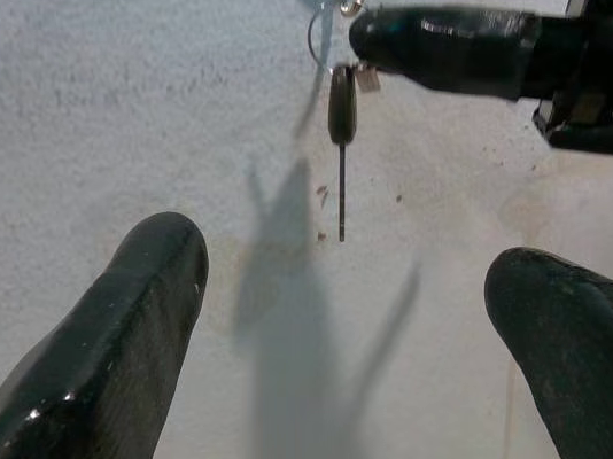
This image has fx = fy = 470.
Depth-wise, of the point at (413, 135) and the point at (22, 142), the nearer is the point at (22, 142).
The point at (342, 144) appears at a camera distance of 211 millimetres.
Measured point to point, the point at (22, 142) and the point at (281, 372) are 175 millimetres apart.
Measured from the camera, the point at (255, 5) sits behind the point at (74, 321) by 143 millimetres.
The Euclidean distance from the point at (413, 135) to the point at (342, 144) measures 72 millimetres.
